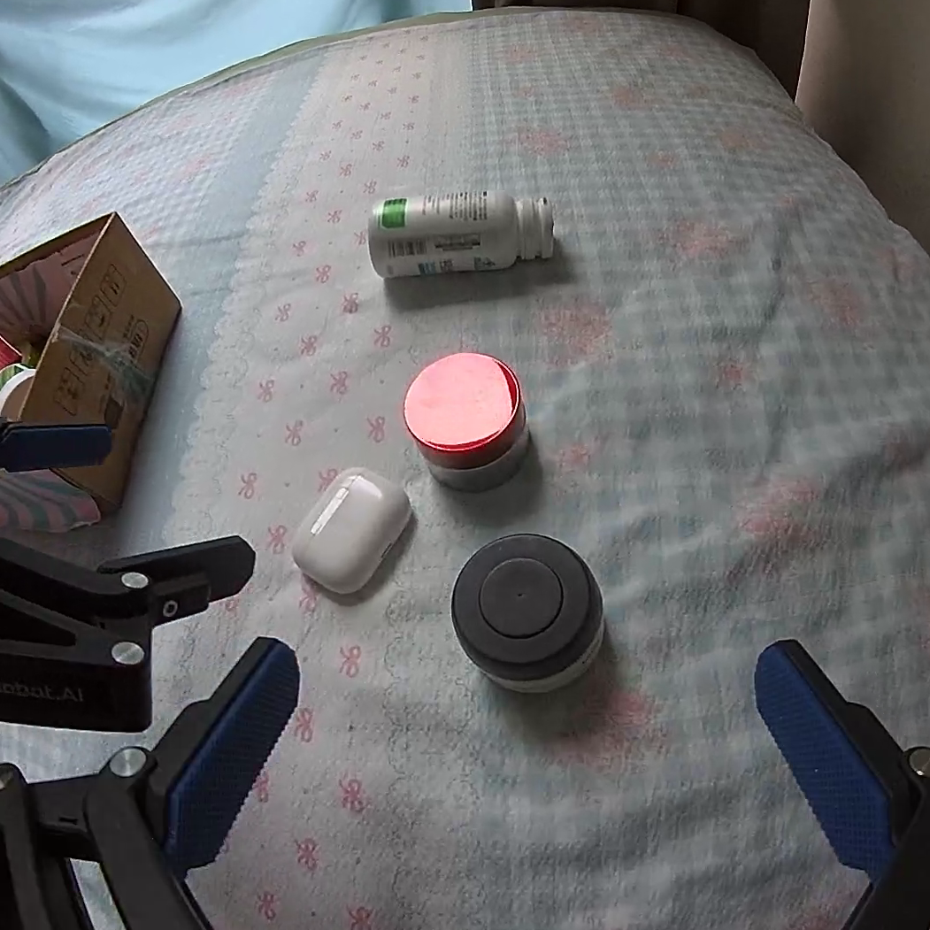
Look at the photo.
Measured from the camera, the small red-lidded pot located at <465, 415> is 231 mm away.
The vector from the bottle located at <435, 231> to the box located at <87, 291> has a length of 214 mm.
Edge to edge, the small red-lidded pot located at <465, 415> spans 49 mm.
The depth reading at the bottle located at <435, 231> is 276 mm.
